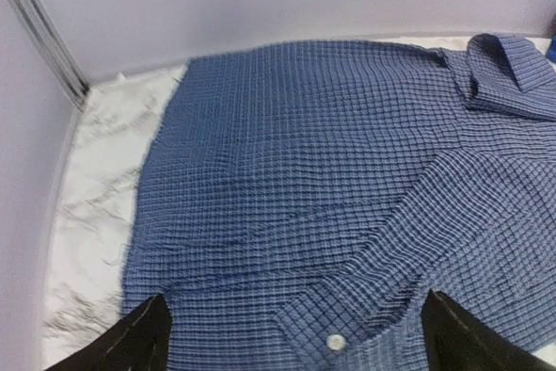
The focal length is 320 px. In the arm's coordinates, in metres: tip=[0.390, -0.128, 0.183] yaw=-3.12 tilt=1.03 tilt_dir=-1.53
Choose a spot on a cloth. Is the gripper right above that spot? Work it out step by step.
Cloth: at (327, 180)
Where the gripper would land: (302, 331)
Gap right in the picture ≈ 0.028 m
Gap up in the picture ≈ 0.146 m
Picture right, in the arm's axes = (cos(yaw), sin(yaw)) = (cos(-3.12), sin(-3.12)) = (-1.000, -0.022)
Picture up, in the arm's axes = (-sin(yaw), cos(yaw)) = (0.022, -1.000)
Move = gap right × picture right + gap up × picture up = 0.028 × (-1.000, -0.022) + 0.146 × (0.022, -1.000) = (-0.025, -0.147) m
Target = tip + move = (0.390, -0.128) + (-0.025, -0.147) = (0.365, -0.275) m
Length of the move = √((-0.025)² + (-0.147)²) = 0.149 m
Lined up (within 0.02 m)? 0.149 ≥ 0.02, so no
